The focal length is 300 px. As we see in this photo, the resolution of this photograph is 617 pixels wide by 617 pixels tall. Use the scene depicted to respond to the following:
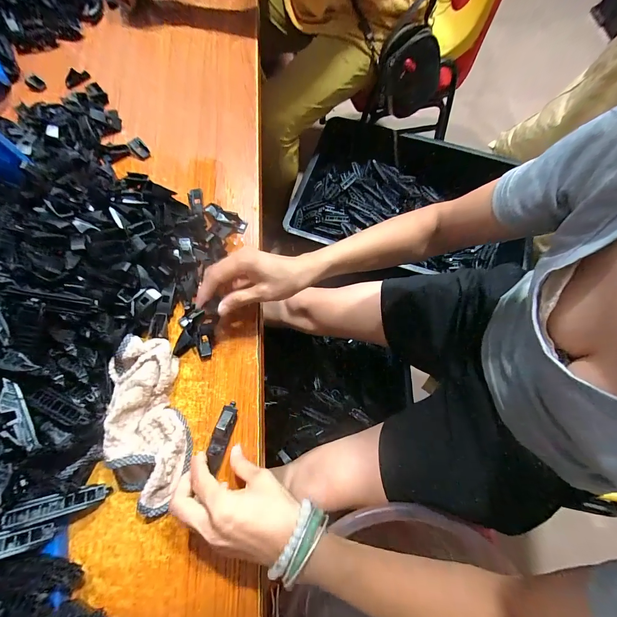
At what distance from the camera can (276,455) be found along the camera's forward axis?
2.137 feet

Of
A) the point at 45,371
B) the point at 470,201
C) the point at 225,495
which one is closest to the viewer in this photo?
the point at 225,495

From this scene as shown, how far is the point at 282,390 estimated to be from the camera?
2.367ft

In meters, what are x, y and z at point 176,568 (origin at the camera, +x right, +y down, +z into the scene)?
(-0.128, 0.253, 0.288)

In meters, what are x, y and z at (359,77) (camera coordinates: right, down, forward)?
(0.122, -0.555, 0.710)

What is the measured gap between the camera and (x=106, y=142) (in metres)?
0.458

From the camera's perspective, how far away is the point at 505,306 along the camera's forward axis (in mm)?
416

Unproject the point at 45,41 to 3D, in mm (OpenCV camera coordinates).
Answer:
(-479, -484, 538)

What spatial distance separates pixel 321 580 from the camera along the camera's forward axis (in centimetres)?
24.2

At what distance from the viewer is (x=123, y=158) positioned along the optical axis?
44.8cm

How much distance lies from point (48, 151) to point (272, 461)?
663mm

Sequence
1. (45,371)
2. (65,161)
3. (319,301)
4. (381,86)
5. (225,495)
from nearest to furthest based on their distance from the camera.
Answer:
(225,495) < (45,371) < (65,161) < (319,301) < (381,86)

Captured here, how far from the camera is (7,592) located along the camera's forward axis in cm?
25.7

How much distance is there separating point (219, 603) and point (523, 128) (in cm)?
155.9

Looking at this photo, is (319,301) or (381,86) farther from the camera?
(381,86)

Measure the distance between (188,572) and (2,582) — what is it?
155 millimetres

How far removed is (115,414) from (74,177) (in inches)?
12.55

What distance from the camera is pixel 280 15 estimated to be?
799mm

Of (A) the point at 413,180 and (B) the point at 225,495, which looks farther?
(A) the point at 413,180

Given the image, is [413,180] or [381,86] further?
[413,180]

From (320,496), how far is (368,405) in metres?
0.225

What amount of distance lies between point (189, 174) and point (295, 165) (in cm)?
41.6

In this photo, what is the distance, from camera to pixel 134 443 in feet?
0.955
